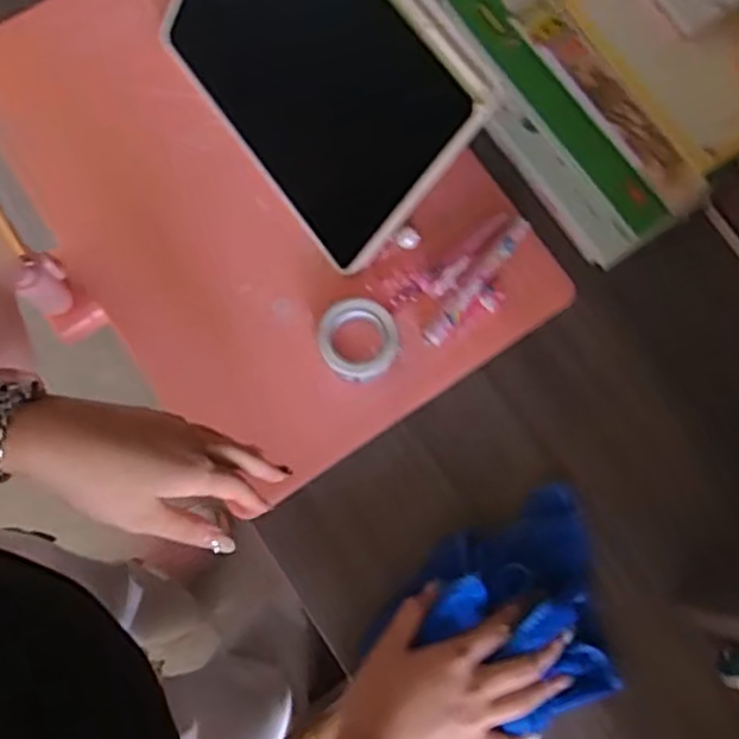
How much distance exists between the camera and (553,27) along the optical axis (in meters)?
0.59

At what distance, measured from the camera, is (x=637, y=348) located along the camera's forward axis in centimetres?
58.7

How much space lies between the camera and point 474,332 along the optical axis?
584 millimetres

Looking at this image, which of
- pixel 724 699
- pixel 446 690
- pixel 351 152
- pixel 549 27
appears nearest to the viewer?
pixel 446 690

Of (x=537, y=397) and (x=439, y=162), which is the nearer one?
(x=439, y=162)

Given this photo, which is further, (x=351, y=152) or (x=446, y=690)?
(x=351, y=152)

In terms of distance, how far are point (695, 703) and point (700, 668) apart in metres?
0.03

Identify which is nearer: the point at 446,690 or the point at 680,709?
the point at 446,690

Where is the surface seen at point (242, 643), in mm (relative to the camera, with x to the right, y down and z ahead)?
(-157, 339, 929)

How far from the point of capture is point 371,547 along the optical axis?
0.58 m

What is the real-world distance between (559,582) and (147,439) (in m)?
0.30

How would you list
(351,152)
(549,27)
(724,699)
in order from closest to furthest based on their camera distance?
(724,699) → (549,27) → (351,152)

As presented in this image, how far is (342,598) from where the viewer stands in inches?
22.21

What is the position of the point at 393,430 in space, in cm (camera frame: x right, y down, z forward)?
(1.9, 4.8, 58.8)

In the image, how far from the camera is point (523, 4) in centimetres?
60.4

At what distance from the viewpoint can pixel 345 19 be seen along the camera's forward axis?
617 millimetres

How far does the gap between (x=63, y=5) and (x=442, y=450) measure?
487 millimetres

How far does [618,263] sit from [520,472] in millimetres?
184

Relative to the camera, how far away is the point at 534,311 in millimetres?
590

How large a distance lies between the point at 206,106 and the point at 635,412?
0.43m

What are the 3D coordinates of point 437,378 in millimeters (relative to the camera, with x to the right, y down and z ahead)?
(53, 7, 577)

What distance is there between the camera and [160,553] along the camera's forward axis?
119.0 centimetres

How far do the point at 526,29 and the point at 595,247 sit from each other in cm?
18.0
